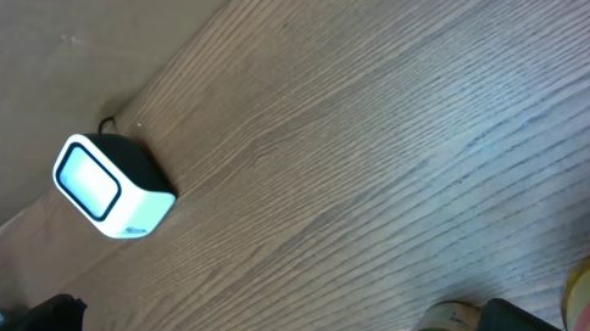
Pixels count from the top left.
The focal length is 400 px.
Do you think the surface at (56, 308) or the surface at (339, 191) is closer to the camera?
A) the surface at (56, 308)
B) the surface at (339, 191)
A

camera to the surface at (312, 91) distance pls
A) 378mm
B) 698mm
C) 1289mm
A

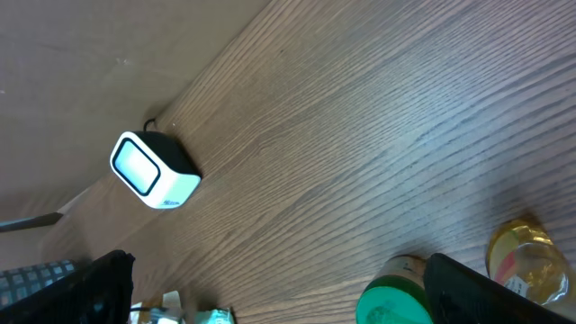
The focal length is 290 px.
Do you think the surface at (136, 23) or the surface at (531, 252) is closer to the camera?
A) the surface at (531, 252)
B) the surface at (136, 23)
A

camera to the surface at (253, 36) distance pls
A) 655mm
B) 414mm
B

